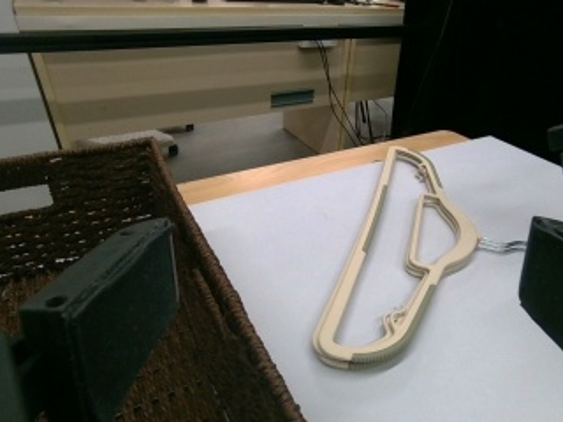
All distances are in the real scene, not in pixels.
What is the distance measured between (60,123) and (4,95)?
17.9 centimetres

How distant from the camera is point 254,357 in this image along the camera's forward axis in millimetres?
162

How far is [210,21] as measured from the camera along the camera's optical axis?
53.39 inches

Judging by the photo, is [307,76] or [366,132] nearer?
[307,76]

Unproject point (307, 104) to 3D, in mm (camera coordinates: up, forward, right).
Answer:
(485, 1737, 119)

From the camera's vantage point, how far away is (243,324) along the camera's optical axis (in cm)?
17.5

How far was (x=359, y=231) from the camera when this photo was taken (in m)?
0.439

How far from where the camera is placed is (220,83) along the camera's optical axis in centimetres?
151.9

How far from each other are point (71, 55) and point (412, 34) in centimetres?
120.6

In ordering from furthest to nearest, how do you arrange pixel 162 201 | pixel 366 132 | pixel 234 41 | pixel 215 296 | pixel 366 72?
pixel 366 132
pixel 366 72
pixel 234 41
pixel 162 201
pixel 215 296

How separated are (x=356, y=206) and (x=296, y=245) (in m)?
0.116

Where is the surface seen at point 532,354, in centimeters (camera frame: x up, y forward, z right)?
(-12.0, 30.3, 21.0)

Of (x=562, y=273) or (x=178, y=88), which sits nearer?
(x=562, y=273)

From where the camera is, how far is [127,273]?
0.074 m

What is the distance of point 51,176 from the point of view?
1.127ft

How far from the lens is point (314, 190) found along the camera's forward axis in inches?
20.75

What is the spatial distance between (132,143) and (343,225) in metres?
0.247
